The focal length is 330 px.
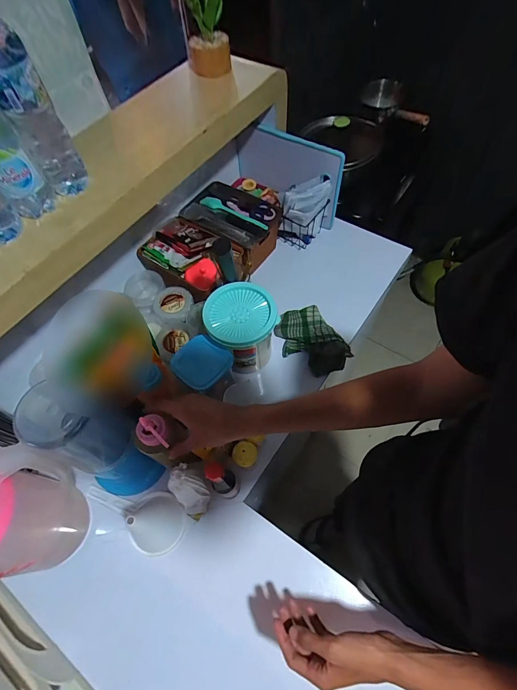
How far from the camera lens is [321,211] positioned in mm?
846

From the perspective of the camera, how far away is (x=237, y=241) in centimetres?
75.1

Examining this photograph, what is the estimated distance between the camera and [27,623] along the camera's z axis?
1.566 ft

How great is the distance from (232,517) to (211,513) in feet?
0.130

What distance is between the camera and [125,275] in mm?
782

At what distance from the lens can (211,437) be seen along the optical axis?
1.427ft

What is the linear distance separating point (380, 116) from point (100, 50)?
1.042 m

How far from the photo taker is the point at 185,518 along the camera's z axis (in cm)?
55.4

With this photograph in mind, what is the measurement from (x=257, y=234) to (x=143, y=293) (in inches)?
12.21

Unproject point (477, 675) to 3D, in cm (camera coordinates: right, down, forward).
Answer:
(22.0, 33.4, 29.1)

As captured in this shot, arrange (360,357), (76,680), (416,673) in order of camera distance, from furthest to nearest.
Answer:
(360,357) > (76,680) > (416,673)

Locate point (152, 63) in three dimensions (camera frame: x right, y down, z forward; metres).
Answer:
(-0.363, -0.946, 1.247)

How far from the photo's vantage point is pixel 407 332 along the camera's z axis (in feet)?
5.116

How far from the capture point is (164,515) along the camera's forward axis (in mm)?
556

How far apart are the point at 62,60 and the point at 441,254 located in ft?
5.086

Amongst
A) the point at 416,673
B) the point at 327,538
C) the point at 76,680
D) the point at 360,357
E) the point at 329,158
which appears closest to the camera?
the point at 416,673

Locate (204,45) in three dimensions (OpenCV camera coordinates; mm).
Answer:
(-99, -545, 679)

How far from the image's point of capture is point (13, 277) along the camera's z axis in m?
0.488

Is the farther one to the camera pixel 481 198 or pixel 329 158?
pixel 481 198

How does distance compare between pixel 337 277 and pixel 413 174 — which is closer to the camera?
pixel 337 277

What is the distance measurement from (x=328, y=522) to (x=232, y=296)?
0.982 m

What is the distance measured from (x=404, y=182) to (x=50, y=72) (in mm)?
1034

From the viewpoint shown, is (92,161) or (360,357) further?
(360,357)
